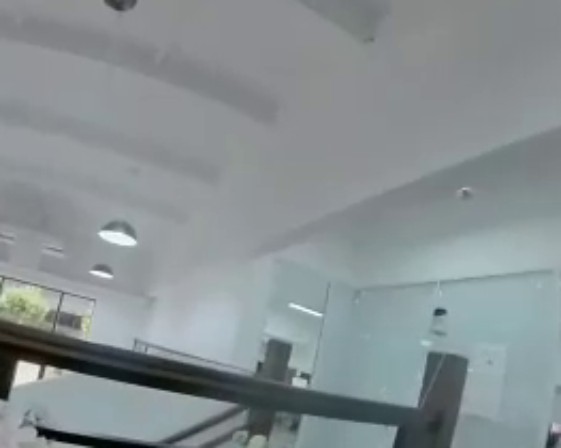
Of the two, point (x=188, y=118) and point (x=197, y=45), which one is farther back?
a. point (x=188, y=118)
b. point (x=197, y=45)

a

From this vantage point, how far off is point (x=86, y=71)?
a. 9.8 ft
b. 19.5 ft

a

In this picture, how far from the camera is point (x=11, y=37)?
a. 5.4 ft
b. 8.0 ft

b

